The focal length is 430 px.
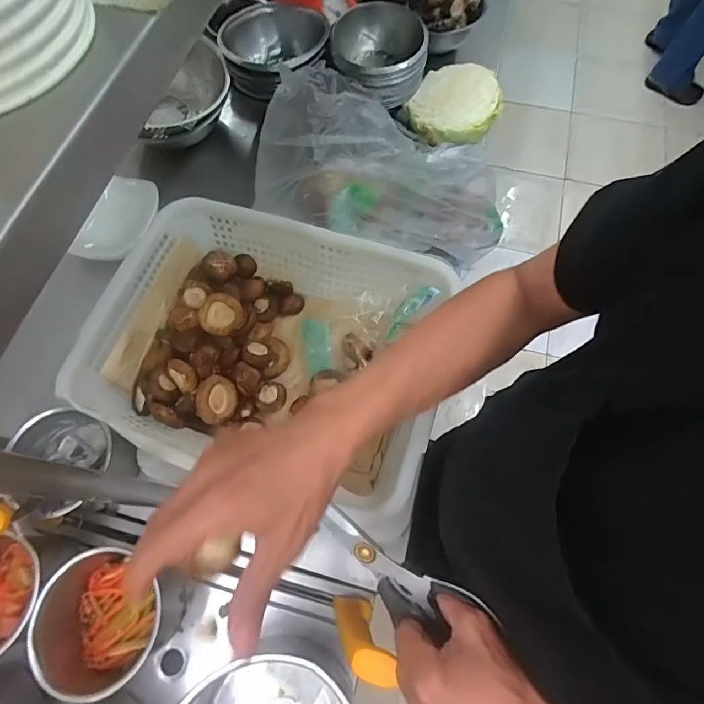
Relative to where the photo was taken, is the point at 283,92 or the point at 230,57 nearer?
the point at 283,92

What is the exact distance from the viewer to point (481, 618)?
336mm

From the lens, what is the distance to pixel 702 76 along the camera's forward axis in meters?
2.007

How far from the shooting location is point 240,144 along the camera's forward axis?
2.607ft

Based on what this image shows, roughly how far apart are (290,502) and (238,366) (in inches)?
11.56

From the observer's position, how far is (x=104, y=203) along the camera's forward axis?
64.9 cm

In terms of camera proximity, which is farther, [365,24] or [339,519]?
[365,24]

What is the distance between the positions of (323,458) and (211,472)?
68 mm

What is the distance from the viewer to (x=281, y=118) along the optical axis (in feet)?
1.740

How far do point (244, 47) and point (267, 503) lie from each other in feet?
2.543

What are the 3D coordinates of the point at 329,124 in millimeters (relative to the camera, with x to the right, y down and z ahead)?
(-27, -271, 502)

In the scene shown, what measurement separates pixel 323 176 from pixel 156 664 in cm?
59.1

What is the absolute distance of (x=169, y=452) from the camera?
0.437m

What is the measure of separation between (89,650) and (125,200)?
1.938 feet

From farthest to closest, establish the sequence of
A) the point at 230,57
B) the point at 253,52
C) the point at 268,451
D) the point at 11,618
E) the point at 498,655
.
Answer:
1. the point at 253,52
2. the point at 230,57
3. the point at 11,618
4. the point at 498,655
5. the point at 268,451

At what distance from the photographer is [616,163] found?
5.667 feet

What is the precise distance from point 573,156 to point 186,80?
5.155 feet

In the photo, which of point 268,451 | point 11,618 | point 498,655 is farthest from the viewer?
point 11,618

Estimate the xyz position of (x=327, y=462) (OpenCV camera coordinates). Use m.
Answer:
(-0.016, 0.070, 0.277)

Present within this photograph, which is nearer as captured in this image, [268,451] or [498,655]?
[268,451]

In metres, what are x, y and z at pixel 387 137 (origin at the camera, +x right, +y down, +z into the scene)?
(0.043, -0.267, 0.524)

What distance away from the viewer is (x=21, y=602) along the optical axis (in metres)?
0.485

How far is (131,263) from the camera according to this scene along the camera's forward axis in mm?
527
